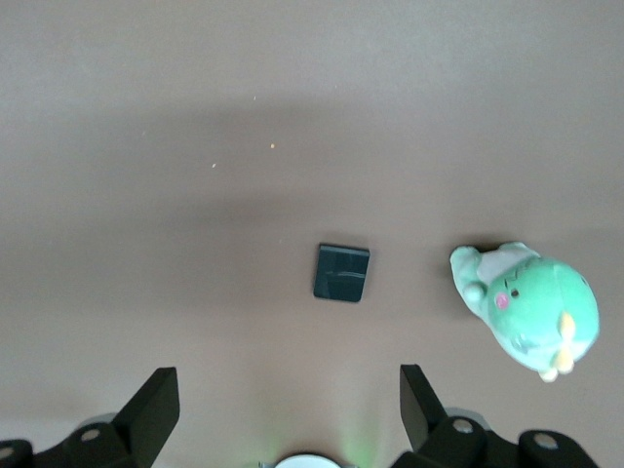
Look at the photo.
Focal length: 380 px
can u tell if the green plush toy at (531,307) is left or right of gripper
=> Right
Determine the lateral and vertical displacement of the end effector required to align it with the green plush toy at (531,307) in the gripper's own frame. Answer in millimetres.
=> 230 millimetres right; 36 millimetres down
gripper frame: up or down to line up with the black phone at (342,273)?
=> Down
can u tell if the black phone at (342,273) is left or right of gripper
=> Right
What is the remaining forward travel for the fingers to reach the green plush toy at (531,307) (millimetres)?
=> 205 millimetres
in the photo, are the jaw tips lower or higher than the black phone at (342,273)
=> Lower
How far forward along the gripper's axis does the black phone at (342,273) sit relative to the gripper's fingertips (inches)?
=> 14.8 inches
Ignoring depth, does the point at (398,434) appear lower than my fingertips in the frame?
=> Yes
